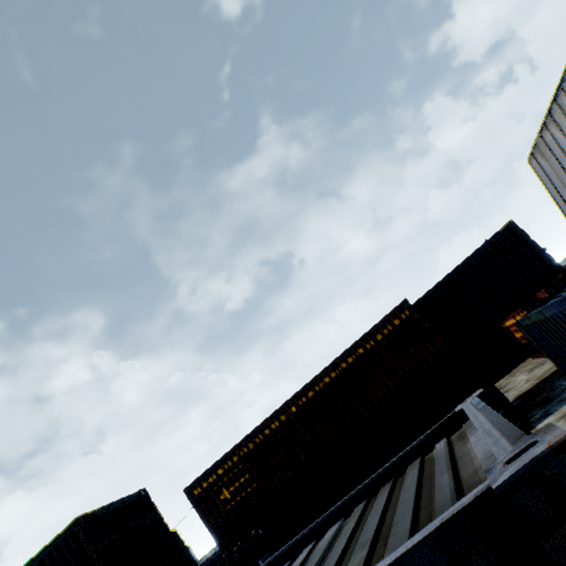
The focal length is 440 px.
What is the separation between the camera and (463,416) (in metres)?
3.43

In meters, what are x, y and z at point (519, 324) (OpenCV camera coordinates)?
(5.26, 0.93, 9.33)

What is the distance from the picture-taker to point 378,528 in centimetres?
246

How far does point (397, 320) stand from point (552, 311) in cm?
984

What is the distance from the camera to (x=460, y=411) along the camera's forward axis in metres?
3.44

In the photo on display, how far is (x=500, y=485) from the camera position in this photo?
49.9 inches

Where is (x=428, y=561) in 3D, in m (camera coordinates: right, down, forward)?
(0.48, 0.91, 1.33)

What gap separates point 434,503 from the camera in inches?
83.5

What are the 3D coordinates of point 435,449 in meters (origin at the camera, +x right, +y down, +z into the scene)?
(1.23, 1.33, 3.32)

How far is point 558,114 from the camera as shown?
29.1 metres

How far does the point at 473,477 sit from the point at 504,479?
88 cm

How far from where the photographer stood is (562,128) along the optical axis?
29.4 meters

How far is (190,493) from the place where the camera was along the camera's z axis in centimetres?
1810

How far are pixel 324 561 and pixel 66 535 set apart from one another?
10.6 meters

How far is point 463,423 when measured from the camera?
134 inches
